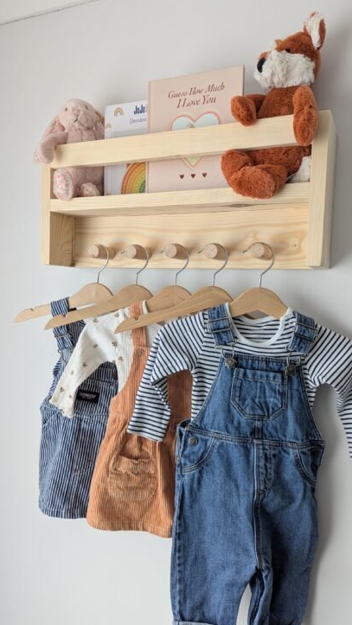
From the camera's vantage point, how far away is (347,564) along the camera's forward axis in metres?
1.07

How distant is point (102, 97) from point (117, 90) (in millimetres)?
41

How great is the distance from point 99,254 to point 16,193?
368 millimetres

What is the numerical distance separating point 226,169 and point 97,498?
0.67m

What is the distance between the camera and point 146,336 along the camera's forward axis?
1.15 m

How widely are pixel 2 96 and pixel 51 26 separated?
22cm

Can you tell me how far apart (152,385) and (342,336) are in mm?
358

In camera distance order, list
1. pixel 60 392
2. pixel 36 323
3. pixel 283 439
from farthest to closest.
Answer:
pixel 36 323, pixel 60 392, pixel 283 439

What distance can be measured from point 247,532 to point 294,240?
0.55m

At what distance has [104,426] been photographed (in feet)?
3.91

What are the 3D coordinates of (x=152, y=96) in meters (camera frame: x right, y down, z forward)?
(-0.05, -0.42, 1.09)

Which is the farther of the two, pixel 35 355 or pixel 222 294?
pixel 35 355

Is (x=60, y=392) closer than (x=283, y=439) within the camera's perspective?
No

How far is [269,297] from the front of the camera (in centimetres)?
102

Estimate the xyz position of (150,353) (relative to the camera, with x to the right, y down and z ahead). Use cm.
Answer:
(-5, 8, 107)

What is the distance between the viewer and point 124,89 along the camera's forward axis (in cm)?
129

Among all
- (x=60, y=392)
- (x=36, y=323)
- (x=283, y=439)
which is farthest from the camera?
(x=36, y=323)

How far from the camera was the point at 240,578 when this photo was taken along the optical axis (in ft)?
3.28

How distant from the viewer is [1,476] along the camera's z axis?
4.81 feet

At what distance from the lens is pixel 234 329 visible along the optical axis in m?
1.03

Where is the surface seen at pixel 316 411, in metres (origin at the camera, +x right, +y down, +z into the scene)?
(0.27, 0.19, 1.09)

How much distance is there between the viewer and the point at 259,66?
1003 millimetres
